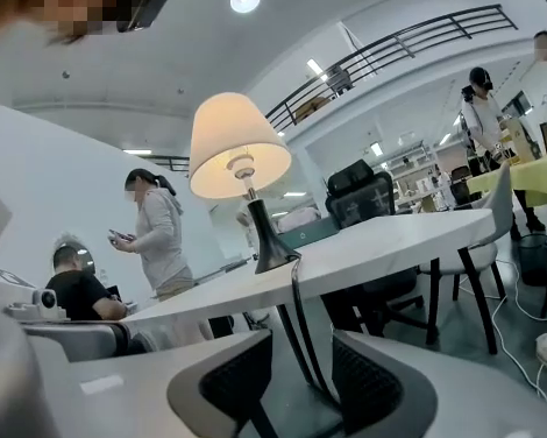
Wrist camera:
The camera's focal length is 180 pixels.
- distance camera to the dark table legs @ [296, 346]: 0.7 m
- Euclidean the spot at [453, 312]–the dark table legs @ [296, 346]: 1.0 m
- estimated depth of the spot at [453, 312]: 0.6 m
